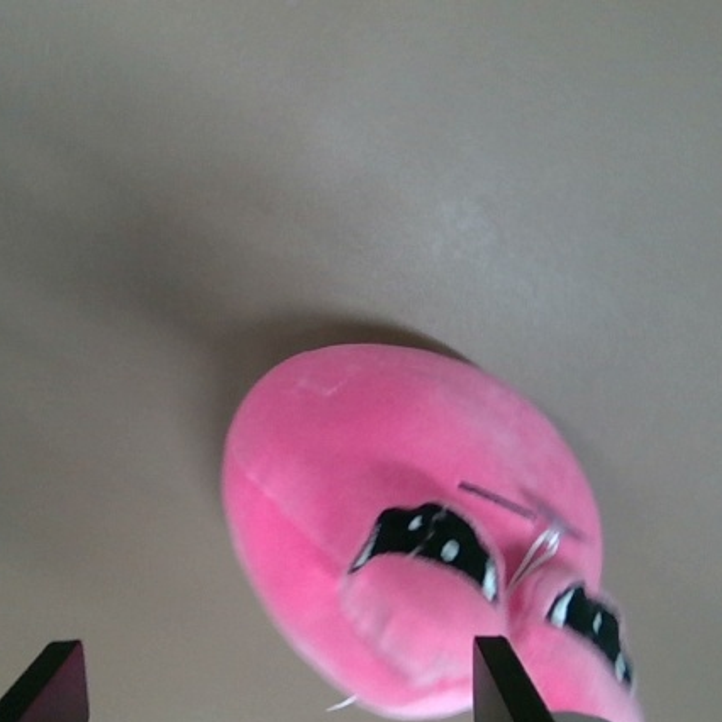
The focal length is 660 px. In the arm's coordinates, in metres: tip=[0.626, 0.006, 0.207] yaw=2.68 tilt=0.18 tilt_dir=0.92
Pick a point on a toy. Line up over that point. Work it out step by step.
Toy: at (412, 516)
Spot straight below the gripper: (301, 497)
Offset right in the picture ≈ 0.039 m
Offset up in the picture ≈ 0.009 m (as if seen from straight overhead; perspective puts the point's pixel below the landing spot)
Picture right, in the arm's axes = (cos(yaw), sin(yaw)) = (cos(2.68), sin(2.68)) = (-0.895, 0.445)
Picture up, in the arm's axes = (-sin(yaw), cos(yaw)) = (-0.445, -0.895)
Move = offset right × picture right + offset up × picture up = 0.039 × (-0.895, 0.445) + 0.009 × (-0.445, -0.895) = (-0.039, 0.009) m
Goal = tip + move = (0.626, 0.006) + (-0.039, 0.009) = (0.587, 0.015) m
Distance to move = √((-0.039)² + 0.009²) = 0.040 m
Lined up before moving (within 0.02 m)? 0.040 ≥ 0.02, so no
